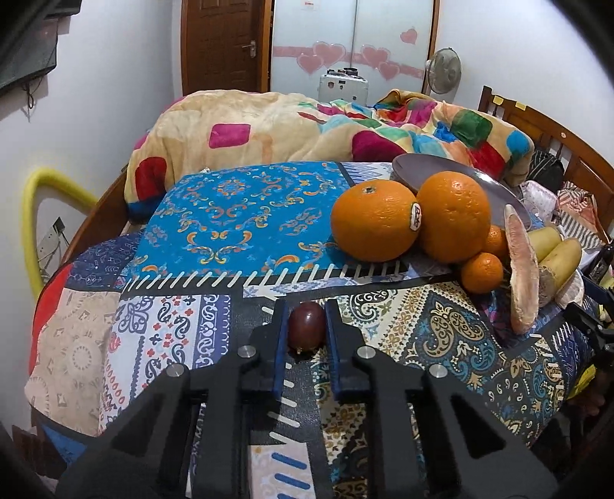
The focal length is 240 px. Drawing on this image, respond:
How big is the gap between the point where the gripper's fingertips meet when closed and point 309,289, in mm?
14

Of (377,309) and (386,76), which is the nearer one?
(377,309)

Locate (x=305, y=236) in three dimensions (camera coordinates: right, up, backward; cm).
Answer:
(-0.2, 0.8, -17.7)

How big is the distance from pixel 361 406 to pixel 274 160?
1.425 feet

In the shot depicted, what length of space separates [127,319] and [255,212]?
0.14 meters

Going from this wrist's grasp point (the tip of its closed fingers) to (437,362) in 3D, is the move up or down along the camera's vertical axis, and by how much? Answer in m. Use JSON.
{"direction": "down", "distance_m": 0.027}

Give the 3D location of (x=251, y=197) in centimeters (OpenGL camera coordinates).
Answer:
(-5.4, 4.9, -22.1)

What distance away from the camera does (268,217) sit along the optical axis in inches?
7.68

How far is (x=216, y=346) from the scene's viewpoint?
107mm

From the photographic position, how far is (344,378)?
2.68 inches

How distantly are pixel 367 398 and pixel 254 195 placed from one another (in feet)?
0.66

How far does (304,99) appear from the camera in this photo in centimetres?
81.2

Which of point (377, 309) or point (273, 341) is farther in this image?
point (377, 309)

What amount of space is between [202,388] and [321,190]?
206mm

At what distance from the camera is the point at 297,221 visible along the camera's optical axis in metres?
0.19

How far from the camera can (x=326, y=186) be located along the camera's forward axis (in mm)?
240

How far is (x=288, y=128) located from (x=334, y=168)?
26.9 cm

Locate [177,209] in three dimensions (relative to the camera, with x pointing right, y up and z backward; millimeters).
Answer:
(-127, 37, -203)

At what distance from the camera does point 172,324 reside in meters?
0.11

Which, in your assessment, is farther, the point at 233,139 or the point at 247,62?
the point at 247,62

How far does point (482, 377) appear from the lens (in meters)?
0.09

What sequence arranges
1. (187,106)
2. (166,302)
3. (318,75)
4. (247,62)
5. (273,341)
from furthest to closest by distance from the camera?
(247,62) → (318,75) → (187,106) → (166,302) → (273,341)

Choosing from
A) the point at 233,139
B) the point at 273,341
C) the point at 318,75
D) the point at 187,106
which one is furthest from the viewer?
the point at 318,75

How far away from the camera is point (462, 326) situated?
0.12 meters

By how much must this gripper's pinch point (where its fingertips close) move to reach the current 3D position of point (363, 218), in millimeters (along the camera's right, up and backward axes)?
(33, 52, -5)

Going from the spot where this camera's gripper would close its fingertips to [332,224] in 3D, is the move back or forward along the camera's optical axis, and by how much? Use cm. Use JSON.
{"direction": "forward", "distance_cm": 2.5}

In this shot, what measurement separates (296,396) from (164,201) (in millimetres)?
236
